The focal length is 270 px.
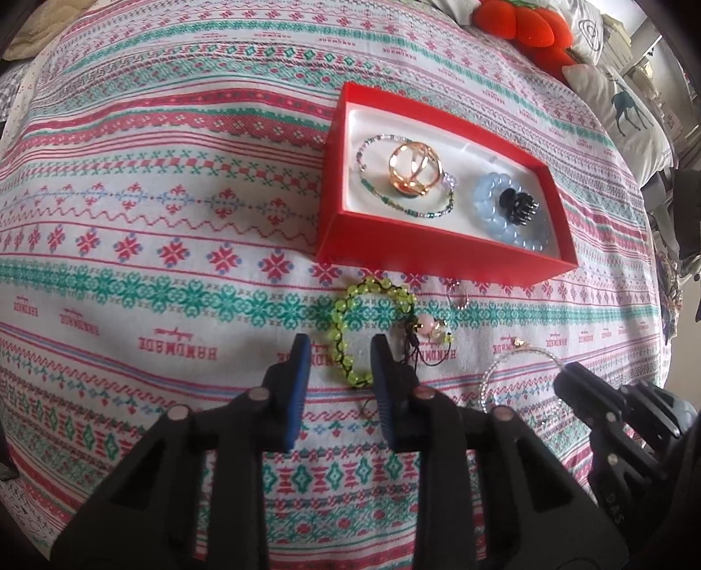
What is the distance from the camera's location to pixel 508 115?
0.853 feet

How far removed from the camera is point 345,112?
116 mm

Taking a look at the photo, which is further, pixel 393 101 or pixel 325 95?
pixel 325 95

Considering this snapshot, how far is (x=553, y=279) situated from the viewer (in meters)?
0.197

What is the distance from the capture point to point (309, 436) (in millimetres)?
121

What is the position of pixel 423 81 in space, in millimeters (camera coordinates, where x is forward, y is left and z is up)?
(224, -91, 209)

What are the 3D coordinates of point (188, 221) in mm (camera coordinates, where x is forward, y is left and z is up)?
(130, 83, 30)

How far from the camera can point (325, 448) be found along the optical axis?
0.396 ft

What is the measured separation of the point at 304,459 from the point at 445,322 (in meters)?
0.116

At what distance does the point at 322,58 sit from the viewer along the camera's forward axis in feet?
0.587

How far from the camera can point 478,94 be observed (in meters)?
0.250

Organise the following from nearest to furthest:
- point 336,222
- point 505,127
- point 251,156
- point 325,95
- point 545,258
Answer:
point 336,222 → point 545,258 → point 251,156 → point 325,95 → point 505,127

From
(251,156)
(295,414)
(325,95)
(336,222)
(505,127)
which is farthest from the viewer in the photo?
(505,127)

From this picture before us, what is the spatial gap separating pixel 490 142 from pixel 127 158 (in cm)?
25.2

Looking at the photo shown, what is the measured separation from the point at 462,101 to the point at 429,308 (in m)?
0.242

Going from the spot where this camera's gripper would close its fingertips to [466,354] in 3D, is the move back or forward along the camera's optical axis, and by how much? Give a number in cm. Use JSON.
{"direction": "forward", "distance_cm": 2.8}

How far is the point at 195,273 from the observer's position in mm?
123

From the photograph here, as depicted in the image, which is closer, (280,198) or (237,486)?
(237,486)

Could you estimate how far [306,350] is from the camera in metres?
0.107

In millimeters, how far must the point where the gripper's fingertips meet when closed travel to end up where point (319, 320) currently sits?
19

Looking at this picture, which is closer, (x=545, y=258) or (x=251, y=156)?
(x=545, y=258)

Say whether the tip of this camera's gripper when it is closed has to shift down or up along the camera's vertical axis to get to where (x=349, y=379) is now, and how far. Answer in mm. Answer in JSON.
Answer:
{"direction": "down", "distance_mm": 19}

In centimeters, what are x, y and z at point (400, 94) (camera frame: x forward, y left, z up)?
(19.0, -5.3, 15.7)

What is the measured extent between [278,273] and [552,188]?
21.7 cm

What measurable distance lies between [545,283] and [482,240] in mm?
146

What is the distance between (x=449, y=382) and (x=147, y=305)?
0.176 meters

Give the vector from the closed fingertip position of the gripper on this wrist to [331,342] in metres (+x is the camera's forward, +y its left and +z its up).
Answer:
(0.009, 0.004, 0.000)
